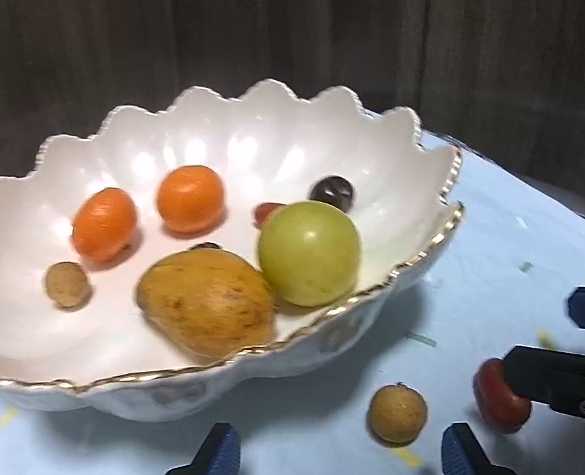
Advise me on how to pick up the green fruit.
Grip it gently around its sides and lift it straight up so it doesn't bruise or knock the bowl's rim.

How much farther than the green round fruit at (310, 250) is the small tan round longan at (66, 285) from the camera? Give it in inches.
1.1

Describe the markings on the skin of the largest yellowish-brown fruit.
Its skin is mottled with darker brown patches and spots.

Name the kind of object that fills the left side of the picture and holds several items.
A white scalloped bowl

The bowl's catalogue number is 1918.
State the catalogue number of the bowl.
1918

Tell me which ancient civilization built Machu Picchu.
Machu Picchu was built by the Inca civilization.

